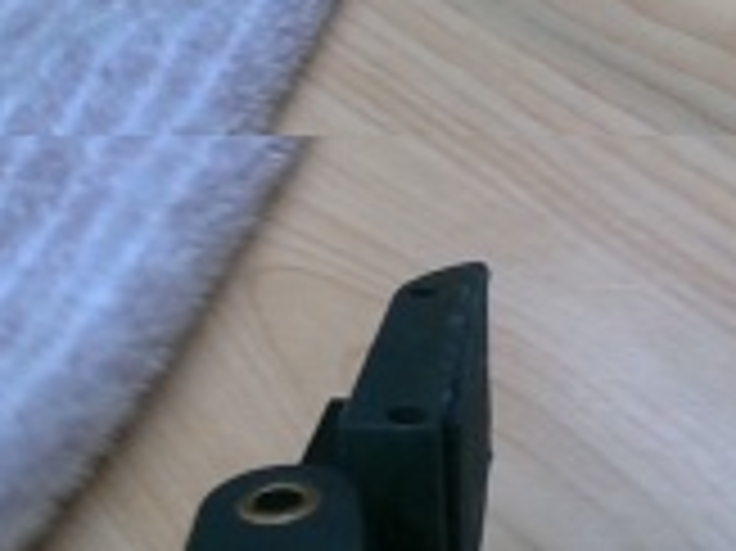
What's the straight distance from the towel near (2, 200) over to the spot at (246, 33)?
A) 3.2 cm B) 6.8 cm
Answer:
B)
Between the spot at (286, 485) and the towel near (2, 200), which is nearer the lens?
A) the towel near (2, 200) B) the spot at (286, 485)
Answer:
B)
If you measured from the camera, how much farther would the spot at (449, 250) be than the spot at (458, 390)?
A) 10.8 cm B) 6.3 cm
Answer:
A)
